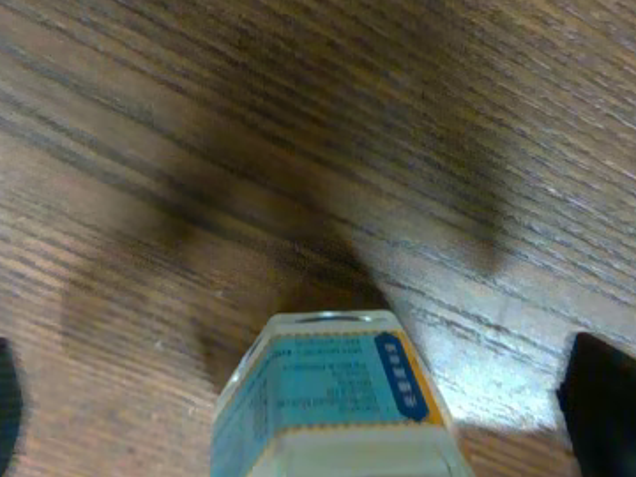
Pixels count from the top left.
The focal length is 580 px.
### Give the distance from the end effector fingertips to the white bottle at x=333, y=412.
Distance is 14 millimeters.

